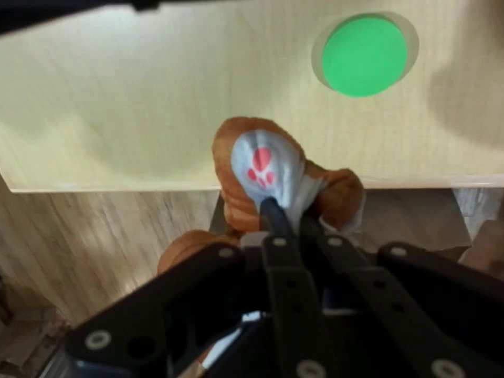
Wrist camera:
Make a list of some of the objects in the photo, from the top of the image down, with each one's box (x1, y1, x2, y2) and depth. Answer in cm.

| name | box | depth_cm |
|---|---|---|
| green round disc | [322, 17, 407, 97] | 33.8 |
| white cloth | [230, 130, 327, 232] | 15.7 |

